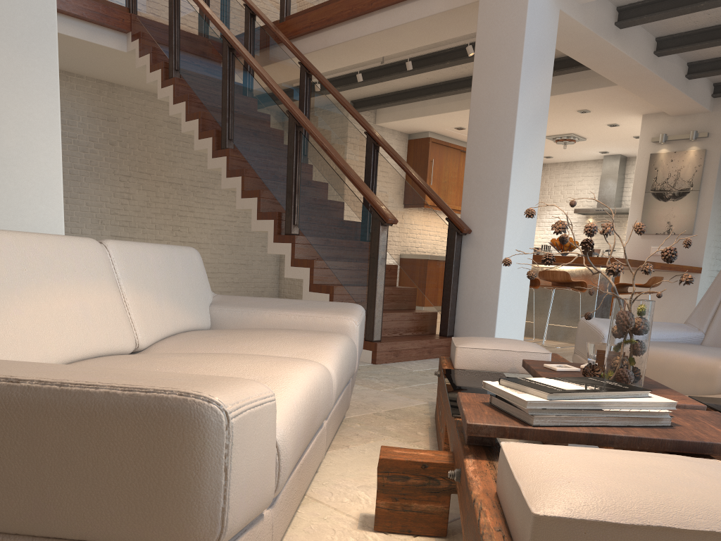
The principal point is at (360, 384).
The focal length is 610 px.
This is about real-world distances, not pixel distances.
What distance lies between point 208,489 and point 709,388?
2.29 metres

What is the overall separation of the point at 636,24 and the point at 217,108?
3796mm

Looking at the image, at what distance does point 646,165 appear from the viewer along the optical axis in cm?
794

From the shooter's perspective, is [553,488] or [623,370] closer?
[553,488]

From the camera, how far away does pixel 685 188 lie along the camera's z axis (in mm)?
7614

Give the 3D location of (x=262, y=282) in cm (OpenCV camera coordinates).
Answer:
(-163, -172, 1029)

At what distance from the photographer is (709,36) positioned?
5.69m

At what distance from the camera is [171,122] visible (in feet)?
28.6

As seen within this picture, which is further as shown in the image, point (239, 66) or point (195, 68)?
point (195, 68)

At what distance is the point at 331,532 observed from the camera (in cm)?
167

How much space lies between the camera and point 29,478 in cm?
94

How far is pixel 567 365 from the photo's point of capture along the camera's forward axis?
2.27 m

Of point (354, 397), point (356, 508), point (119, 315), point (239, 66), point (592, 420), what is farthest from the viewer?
point (239, 66)

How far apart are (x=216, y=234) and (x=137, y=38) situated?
3255 mm

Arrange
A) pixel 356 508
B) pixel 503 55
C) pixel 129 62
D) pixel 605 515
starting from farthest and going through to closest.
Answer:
pixel 129 62 → pixel 503 55 → pixel 356 508 → pixel 605 515

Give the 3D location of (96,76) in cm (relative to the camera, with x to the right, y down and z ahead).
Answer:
(-336, -392, 781)

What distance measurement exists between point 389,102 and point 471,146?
160 inches

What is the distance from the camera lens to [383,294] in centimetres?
452

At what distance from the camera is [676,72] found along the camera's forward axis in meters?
6.46

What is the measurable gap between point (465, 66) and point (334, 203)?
3.63m

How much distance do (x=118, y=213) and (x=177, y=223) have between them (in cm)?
87

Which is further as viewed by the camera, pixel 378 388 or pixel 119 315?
pixel 378 388

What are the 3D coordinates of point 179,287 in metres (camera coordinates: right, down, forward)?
(-0.75, -0.40, 2.54)
